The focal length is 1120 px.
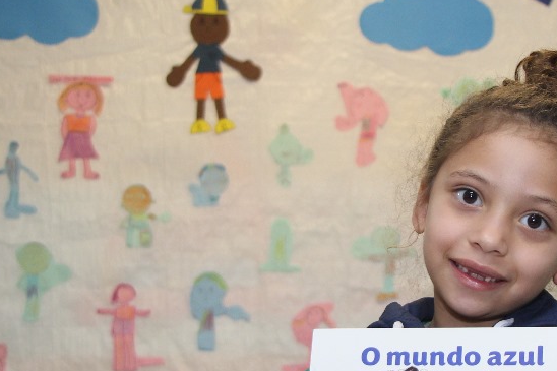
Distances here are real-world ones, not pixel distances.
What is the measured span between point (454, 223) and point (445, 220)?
13mm

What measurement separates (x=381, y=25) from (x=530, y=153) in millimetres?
1638

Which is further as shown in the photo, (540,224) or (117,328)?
(117,328)

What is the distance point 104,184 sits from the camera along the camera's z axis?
2.62m

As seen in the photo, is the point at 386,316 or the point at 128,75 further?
the point at 128,75

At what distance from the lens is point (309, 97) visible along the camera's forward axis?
8.63 ft

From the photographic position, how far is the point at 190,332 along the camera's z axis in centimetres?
258

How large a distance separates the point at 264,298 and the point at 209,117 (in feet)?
1.44

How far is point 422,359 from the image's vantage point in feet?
3.24

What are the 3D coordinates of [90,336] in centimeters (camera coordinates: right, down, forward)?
(-43, 35, 259)

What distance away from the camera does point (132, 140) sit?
2636 millimetres

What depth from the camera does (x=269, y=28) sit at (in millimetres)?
2663

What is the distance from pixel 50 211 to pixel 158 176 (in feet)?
0.84

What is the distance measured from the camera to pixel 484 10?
2639 millimetres

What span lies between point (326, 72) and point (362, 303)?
547mm

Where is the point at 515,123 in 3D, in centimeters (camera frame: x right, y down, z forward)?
(23, -6, 109)

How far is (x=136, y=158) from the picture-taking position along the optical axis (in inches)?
104

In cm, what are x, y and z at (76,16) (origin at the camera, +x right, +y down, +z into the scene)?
(-46, -39, 268)

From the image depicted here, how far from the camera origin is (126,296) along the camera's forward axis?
2594 mm

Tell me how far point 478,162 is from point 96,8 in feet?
5.79
